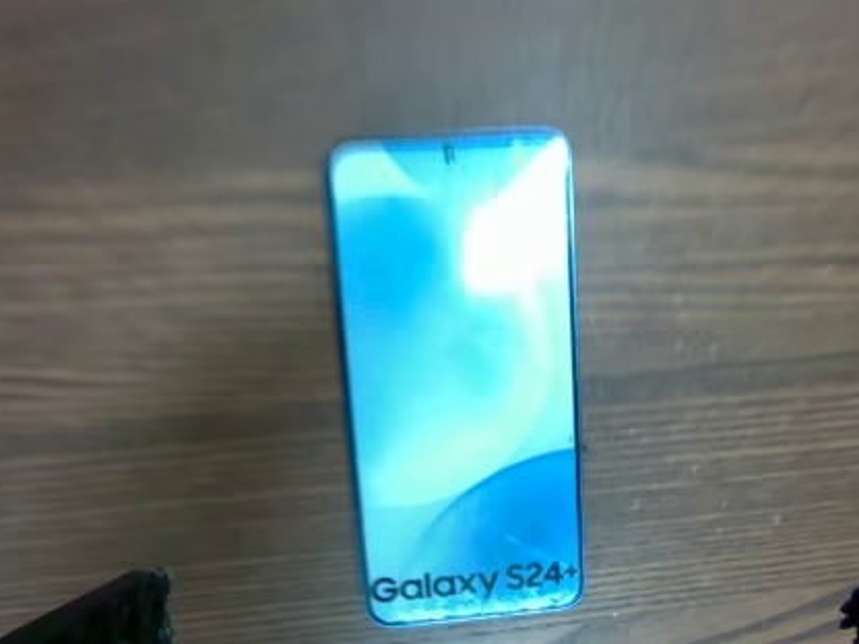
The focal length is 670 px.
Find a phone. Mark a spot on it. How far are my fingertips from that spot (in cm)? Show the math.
Where the fingertips would meet: at (492, 610), depth ~ 9.5 cm
Phone: at (453, 240), depth ~ 20.6 cm
Forward = object depth - fingertip depth = 20.6 - 9.5 = 11.1 cm
Right of the fingertips ~ -1.3 cm
Down from the fingertips ~ -7.4 cm
Straight-line distance = sqrt(forward**2 + right**2 + down**2) = sqrt(11.1**2 + (-1.3)**2 + (-7.4)**2) = 13.4 cm
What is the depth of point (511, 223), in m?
0.208
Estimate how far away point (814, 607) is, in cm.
25.7
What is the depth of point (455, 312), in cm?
21.0
